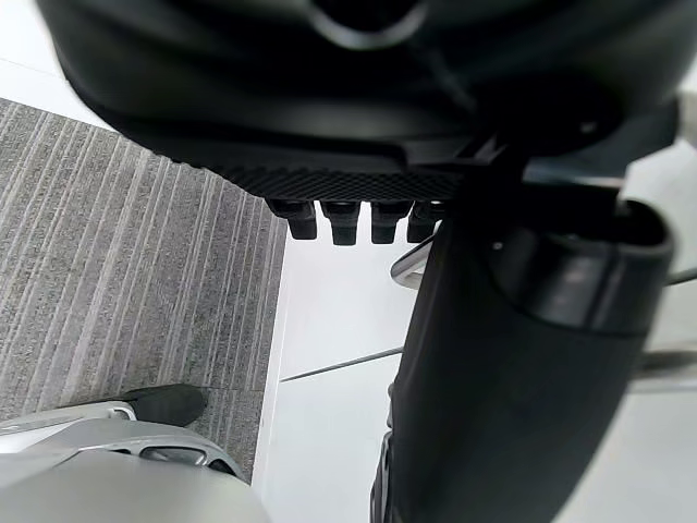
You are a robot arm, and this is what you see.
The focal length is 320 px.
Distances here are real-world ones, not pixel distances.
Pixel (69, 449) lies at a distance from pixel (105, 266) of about 46.3 cm.
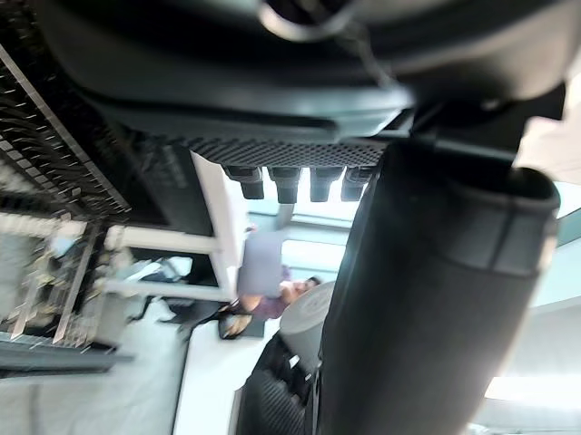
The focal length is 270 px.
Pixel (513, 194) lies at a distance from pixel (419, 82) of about 2.3 cm.
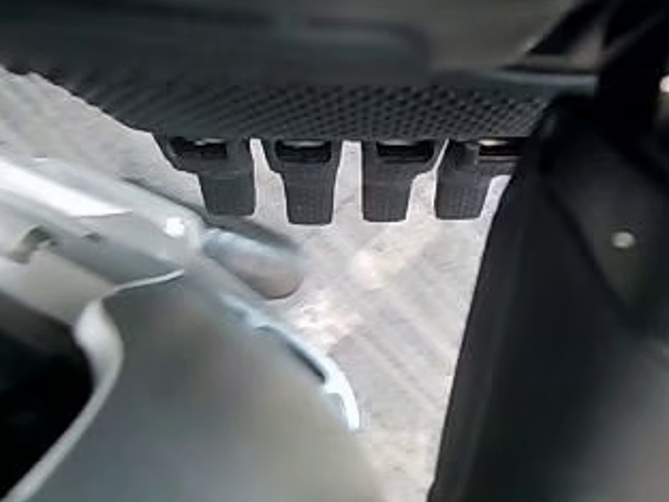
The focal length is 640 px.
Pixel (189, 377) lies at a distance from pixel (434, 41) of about 5.5 cm.
